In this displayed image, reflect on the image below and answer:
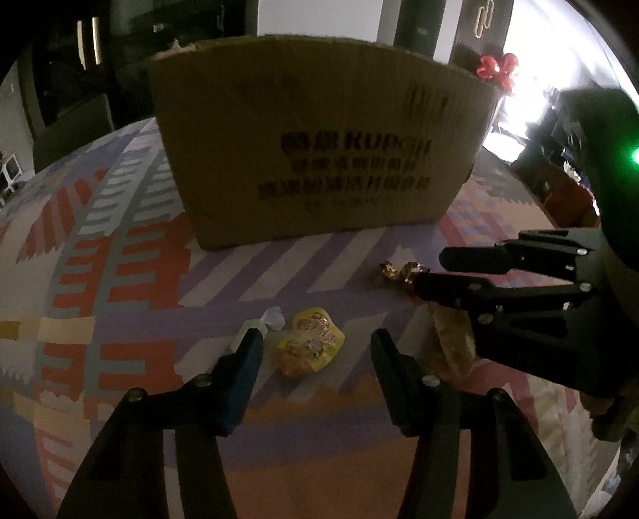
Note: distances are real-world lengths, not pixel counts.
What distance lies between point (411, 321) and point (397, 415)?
0.343ft

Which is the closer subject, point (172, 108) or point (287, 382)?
point (172, 108)

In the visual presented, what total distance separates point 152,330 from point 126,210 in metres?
0.163

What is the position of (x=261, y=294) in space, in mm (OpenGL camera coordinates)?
(-39, -16, -170)

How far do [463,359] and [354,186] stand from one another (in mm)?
141

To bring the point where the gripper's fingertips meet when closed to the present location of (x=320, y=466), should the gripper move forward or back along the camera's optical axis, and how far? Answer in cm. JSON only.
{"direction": "back", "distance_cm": 2.1}

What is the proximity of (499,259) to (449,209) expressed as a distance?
0.146 meters

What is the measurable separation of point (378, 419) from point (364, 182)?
0.158 m

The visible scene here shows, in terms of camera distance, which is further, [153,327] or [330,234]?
[330,234]

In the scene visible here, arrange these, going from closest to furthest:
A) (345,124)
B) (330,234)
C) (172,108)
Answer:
(172,108)
(345,124)
(330,234)

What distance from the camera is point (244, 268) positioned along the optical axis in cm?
18.1

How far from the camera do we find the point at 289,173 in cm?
14.3

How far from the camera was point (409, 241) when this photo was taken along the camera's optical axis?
211 millimetres

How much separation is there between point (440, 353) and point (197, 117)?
21.0 centimetres

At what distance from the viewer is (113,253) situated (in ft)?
0.582

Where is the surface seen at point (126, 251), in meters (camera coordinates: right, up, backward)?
(-0.180, 0.019, -0.180)

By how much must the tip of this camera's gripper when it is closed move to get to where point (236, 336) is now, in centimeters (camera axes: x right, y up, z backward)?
(-5.2, -0.7, -1.9)

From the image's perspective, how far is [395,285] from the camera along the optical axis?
0.602 feet

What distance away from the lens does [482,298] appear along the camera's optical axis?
9.3 centimetres

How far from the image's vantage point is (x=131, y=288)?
16.1cm

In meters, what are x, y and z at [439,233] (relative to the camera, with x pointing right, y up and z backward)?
(0.124, 0.038, -0.223)

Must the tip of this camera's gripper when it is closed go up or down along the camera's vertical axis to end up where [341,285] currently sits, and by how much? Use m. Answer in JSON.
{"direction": "up", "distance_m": 0.024}

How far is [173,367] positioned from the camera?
0.133 metres

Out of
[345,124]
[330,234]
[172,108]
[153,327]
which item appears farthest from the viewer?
[330,234]

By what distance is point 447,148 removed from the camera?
0.146 metres

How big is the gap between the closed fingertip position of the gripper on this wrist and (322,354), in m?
0.014

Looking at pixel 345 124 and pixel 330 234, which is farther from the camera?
pixel 330 234
